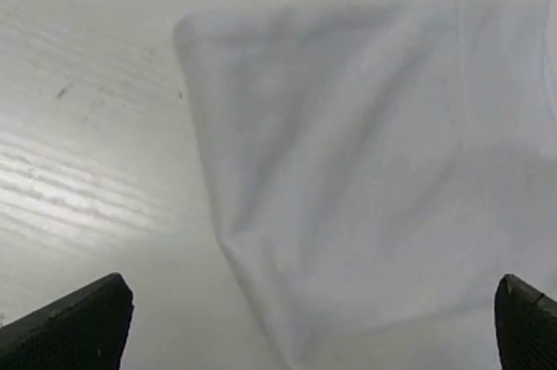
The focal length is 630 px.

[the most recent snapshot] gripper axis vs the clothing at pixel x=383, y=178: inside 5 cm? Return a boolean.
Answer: False
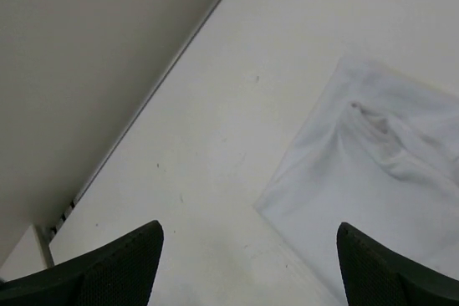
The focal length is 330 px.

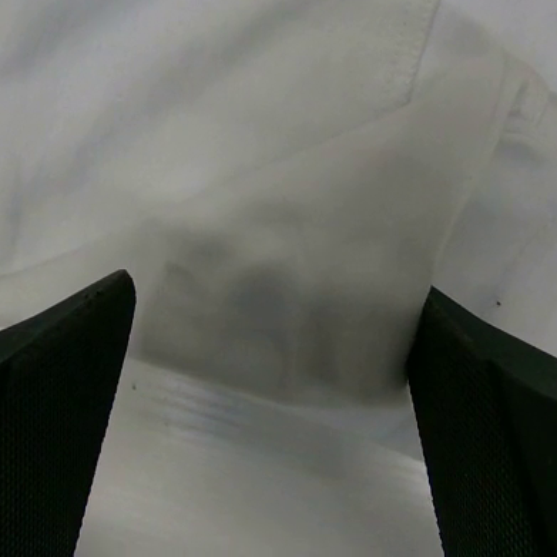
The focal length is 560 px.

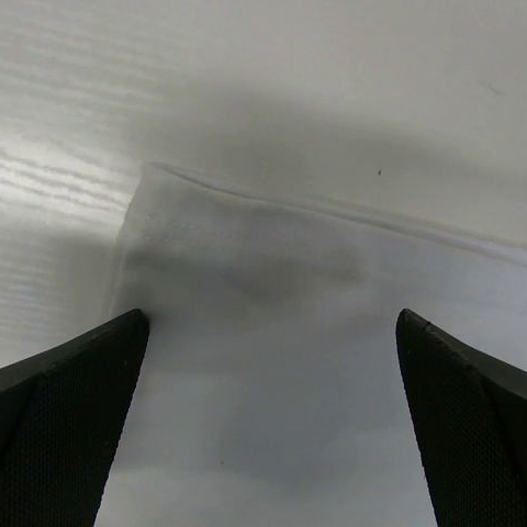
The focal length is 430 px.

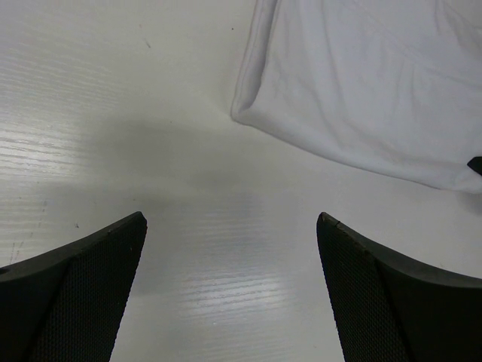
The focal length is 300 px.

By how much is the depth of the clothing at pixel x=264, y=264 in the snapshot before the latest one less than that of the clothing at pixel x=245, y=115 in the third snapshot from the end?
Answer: 2.7 cm.
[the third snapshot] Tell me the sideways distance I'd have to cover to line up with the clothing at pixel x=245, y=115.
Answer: Left: 0.8 cm.
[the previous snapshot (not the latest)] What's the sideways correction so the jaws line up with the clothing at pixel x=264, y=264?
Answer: Left: 0.2 cm.
